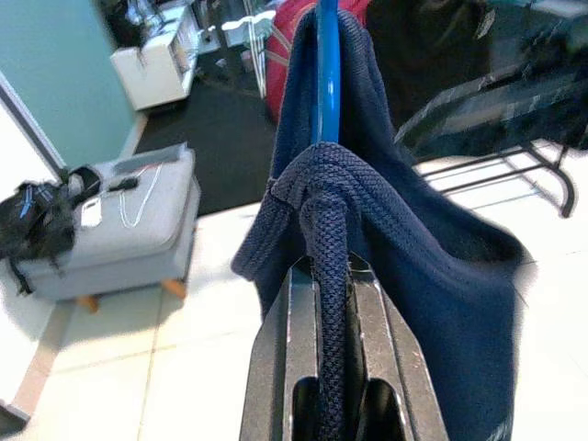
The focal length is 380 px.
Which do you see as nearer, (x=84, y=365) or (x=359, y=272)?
(x=359, y=272)

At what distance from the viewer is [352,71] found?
124 mm

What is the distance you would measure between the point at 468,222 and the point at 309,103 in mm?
73

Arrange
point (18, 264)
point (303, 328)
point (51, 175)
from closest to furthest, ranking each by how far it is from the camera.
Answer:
point (303, 328) < point (18, 264) < point (51, 175)

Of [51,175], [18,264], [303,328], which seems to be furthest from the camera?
[51,175]

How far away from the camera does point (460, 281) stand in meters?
0.104

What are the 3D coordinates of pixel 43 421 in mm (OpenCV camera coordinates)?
(-651, 523, 954)

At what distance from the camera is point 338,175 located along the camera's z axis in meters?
0.088

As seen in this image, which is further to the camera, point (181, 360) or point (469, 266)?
point (181, 360)

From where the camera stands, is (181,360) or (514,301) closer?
(514,301)

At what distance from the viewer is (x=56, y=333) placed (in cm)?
112.1

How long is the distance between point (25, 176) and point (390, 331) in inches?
55.63

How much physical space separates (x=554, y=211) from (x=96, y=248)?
139.0 cm

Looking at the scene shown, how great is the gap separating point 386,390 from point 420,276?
0.046 meters

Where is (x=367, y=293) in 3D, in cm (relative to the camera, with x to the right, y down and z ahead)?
(1.4, 1.5, 7.4)

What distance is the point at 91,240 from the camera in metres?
0.984

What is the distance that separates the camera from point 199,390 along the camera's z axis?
955 millimetres

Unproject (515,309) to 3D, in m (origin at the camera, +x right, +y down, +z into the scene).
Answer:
(0.068, 0.028, 0.115)

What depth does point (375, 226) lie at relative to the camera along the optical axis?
9.3 centimetres

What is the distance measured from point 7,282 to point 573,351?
1.445 meters

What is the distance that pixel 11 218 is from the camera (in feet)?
3.091

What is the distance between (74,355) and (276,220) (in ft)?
4.077

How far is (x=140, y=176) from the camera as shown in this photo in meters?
1.180
